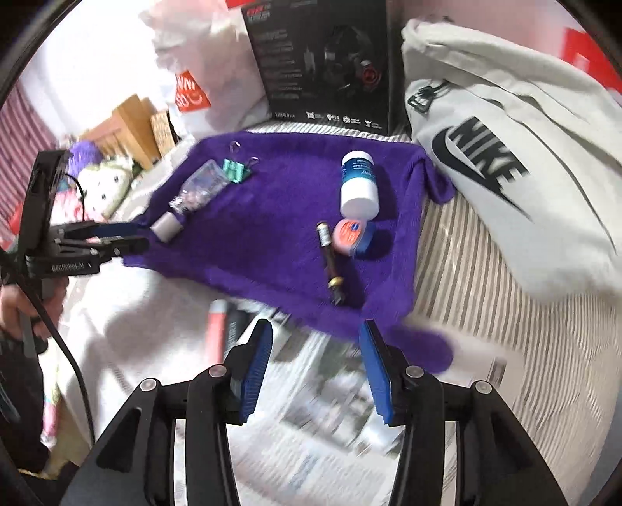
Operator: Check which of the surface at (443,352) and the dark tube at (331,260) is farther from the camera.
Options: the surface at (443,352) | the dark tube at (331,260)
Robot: the dark tube at (331,260)
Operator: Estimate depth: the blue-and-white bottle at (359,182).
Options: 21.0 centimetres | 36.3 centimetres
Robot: 21.0 centimetres
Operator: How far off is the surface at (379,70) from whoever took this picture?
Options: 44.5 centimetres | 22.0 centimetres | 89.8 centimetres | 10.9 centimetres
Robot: 22.0 centimetres
